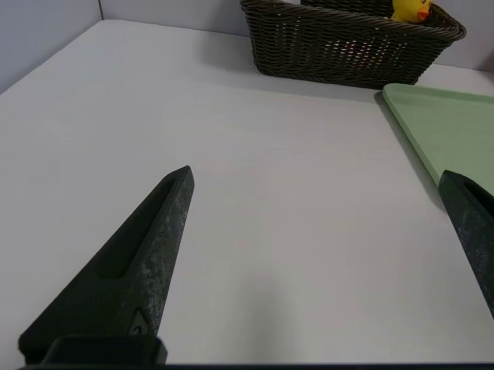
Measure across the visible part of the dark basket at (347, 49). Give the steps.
Physical size ≈ 25.6 cm
Edges: (251, 44), (451, 44)
Apparent size = 451 − 251 = 200 px
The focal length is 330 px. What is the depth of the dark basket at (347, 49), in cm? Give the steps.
Distance = focal length × physical size / apparent size = 330 × 25.6 / 200 = 42.2 cm
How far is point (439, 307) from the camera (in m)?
0.21
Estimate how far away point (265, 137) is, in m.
0.34
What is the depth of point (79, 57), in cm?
42.0
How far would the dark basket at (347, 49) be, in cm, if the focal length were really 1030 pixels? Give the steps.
Distance = focal length × physical size / apparent size = 1030 × 25.6 / 200 = 131.8 cm
